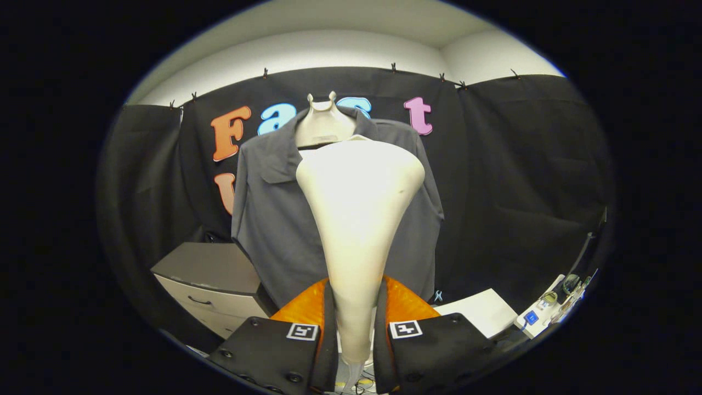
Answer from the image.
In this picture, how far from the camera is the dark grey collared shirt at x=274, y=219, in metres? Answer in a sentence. Seen from the camera, the dark grey collared shirt at x=274, y=219 lies at a depth of 0.334 m.
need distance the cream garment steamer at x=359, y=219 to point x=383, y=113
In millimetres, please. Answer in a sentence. The direct distance between the cream garment steamer at x=359, y=219 and point x=383, y=113 works out to 925 mm.
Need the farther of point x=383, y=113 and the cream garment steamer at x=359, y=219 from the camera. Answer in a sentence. Of point x=383, y=113 and the cream garment steamer at x=359, y=219, the one with the larger depth is point x=383, y=113.
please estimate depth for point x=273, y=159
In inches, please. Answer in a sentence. From the viewpoint of this photo, point x=273, y=159 is 12.6 in away.
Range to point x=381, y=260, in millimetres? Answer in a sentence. The distance from the camera to point x=381, y=260 is 115 mm.
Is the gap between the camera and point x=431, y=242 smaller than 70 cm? yep
